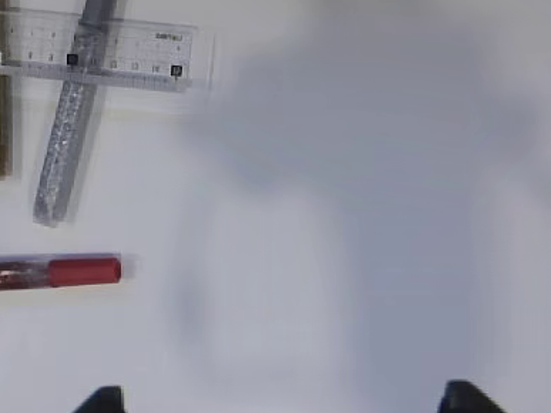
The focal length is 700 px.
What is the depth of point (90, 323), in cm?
35.4
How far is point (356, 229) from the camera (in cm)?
34.9
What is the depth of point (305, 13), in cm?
34.6
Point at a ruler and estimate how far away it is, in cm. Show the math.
Position in the image: (148, 56)
Endpoints: (30, 75), (36, 11)
Size in pixels = sqrt((36 - 30)^2 + (75 - 11)^2) = 64 px
Real size ≈ 3.2 cm
Distance = focal length * real size / size in pixels = 700 * 3.2 / 64 = 35.0 cm
